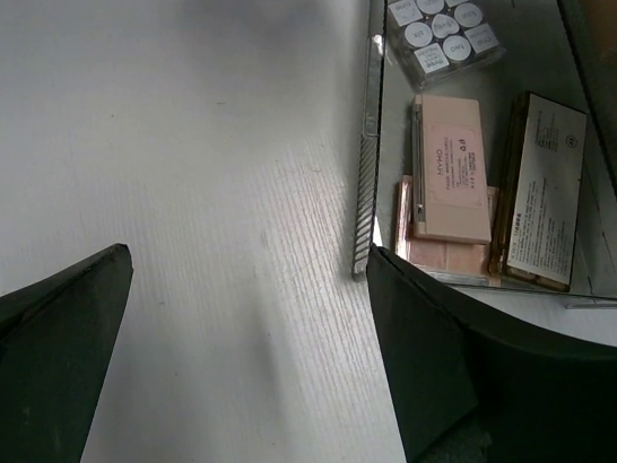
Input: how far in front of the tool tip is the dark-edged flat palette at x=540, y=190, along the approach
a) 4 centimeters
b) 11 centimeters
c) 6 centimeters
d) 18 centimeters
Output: b)
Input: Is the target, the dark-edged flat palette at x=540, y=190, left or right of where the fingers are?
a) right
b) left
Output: a)
